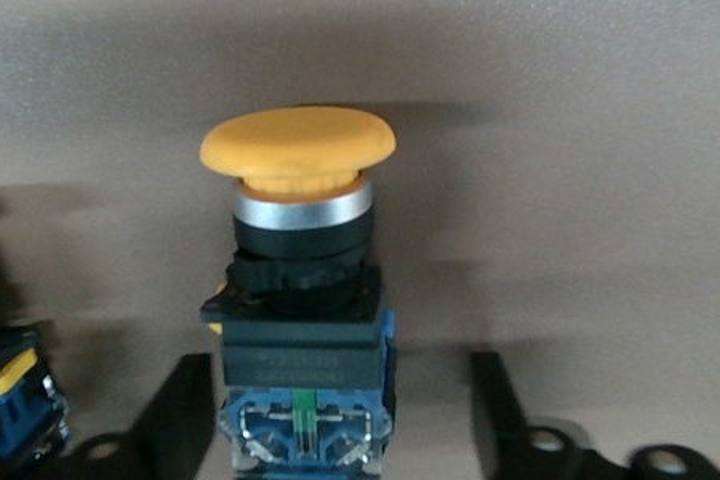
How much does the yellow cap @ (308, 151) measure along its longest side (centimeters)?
Around 3.9 cm, longest side.

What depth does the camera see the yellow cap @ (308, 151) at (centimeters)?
Maybe 12.3 cm.

